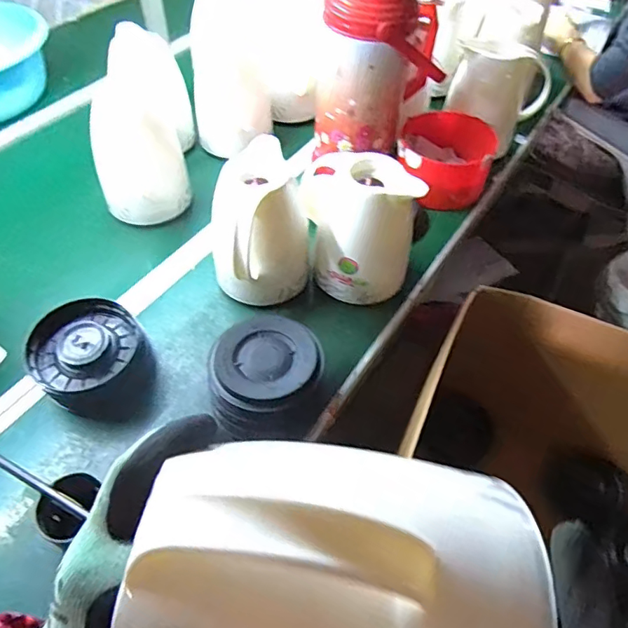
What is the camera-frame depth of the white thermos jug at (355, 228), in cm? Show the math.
Edges: (363, 152), (363, 306)
Actual span across the view ≈ 21.6 cm
Span in the image = 306 - 152 = 154 px
Focal length ≈ 510 px
Depth = focal length * actual span / span in the image = 510 * 21.6 / 154 = 71.5 cm
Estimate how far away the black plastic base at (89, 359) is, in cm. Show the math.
Edges: (24, 361), (156, 361)
Actual span across the view ≈ 16.1 cm
Span in the image = 156 - 24 = 132 px
Depth = focal length * actual span / span in the image = 510 * 16.1 / 132 = 62.2 cm
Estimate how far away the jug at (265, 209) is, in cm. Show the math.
Edges: (261, 134), (267, 306)
Actual span across the view ≈ 23.8 cm
Span in the image = sqrt((267 - 261)^2 + (306 - 134)^2) = 172 px
Depth = focal length * actual span / span in the image = 510 * 23.8 / 172 = 70.6 cm
